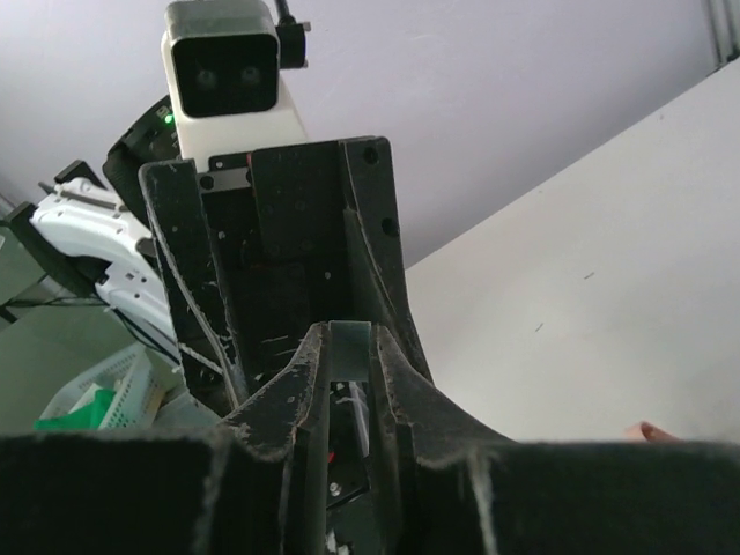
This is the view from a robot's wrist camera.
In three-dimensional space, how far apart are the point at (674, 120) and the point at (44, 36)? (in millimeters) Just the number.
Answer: 847
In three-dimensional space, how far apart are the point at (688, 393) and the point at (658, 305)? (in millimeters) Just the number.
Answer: 106
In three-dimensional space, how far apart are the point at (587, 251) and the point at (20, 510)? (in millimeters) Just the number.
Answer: 653
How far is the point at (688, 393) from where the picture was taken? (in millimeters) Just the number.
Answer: 430
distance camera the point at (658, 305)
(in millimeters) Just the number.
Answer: 507
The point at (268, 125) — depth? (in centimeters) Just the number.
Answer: 21.9
